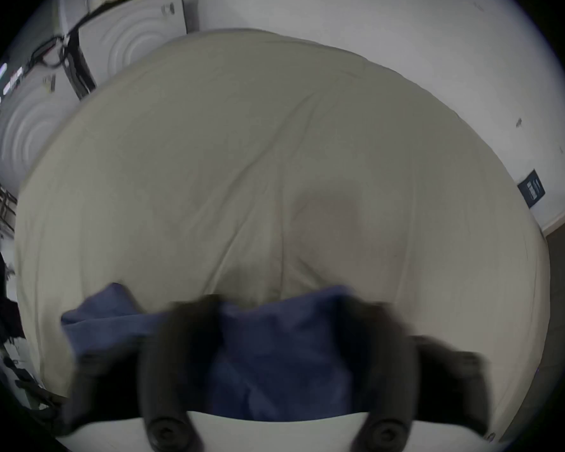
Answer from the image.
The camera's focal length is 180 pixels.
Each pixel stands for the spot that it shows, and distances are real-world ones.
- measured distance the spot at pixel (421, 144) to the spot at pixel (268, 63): 10.7 inches
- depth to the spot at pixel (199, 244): 4.5 inches
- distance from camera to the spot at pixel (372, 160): 5.4 inches
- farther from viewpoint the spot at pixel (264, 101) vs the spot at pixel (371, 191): the spot at pixel (264, 101)
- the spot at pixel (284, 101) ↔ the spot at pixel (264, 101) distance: 0.9 inches
